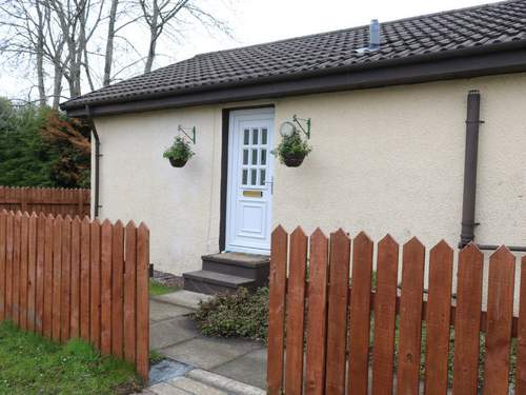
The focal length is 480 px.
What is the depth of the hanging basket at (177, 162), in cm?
788.7
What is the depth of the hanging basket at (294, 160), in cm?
645.3
